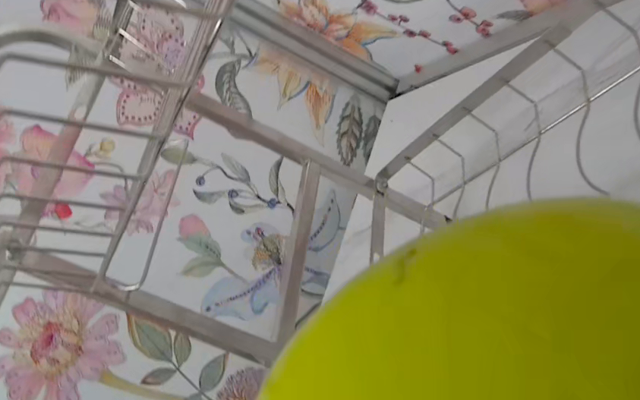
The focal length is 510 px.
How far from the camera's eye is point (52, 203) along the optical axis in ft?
1.93

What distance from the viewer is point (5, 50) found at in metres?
0.57

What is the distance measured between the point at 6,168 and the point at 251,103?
0.33 metres

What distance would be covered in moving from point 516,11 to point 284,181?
339 millimetres

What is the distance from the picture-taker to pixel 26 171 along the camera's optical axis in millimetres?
578

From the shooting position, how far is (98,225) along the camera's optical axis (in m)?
0.61

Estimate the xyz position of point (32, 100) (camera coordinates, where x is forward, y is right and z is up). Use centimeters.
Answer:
(58.3, -36.0, 11.7)

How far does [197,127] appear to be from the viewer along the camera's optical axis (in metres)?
0.67

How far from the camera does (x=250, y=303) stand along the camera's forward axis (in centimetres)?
69.3

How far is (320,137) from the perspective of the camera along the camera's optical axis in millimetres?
741

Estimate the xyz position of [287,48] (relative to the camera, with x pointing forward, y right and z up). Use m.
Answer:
(0.701, -0.050, 0.198)

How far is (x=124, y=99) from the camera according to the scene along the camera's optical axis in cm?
62.8

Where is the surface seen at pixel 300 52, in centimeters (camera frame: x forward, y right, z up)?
(70.5, -3.2, 19.3)

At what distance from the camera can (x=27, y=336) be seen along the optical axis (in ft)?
1.89
